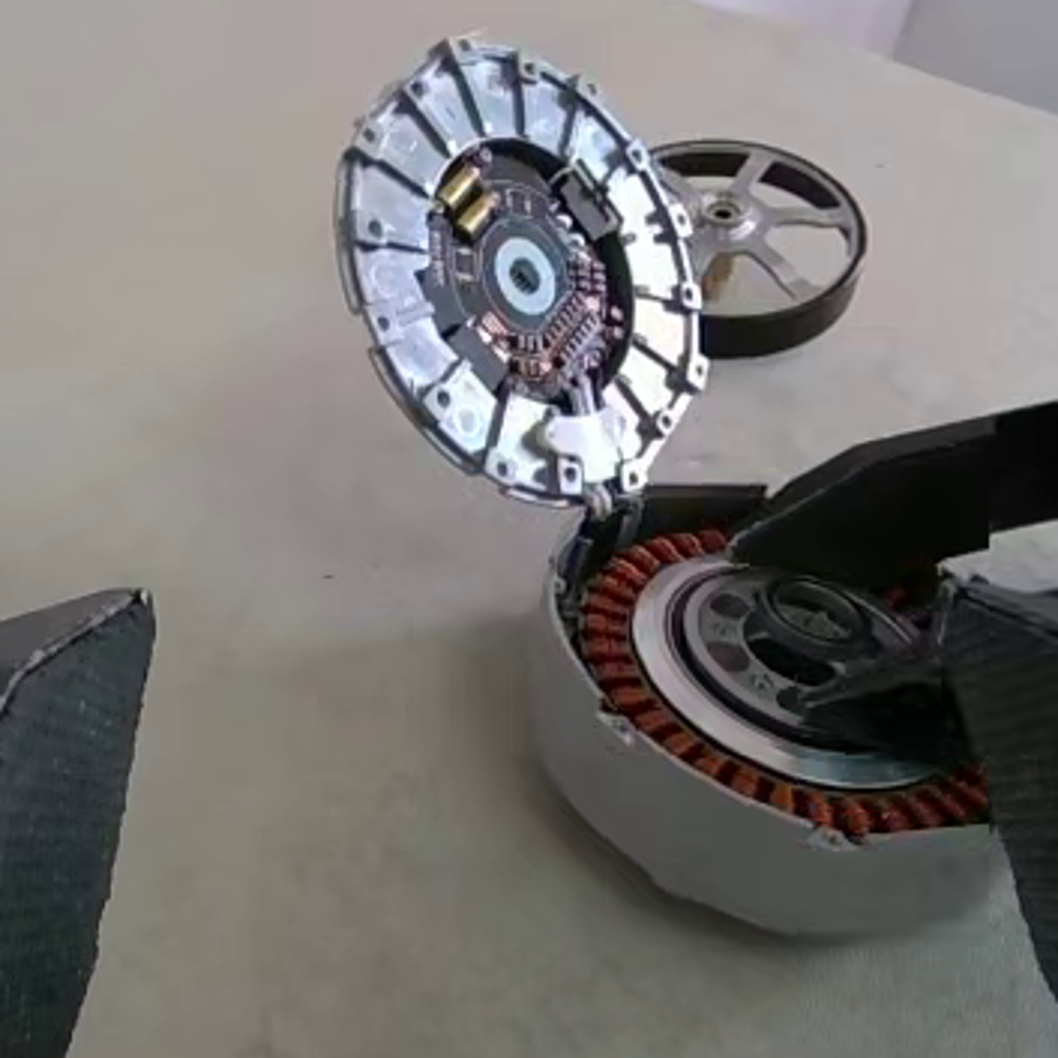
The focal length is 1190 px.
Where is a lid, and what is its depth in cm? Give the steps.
Position in the image: (511, 232)
Opposite edges: (378, 105), (662, 442)
Apparent size = √((662 - 378)² + (442 - 105)²) = 441 px
Physical size ≈ 7.9 cm
Depth = focal length · physical size / apparent size = 1190 · 7.9 / 441 = 21.3 cm
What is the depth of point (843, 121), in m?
0.51
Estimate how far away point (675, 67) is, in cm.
53.3
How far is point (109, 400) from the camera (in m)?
0.28
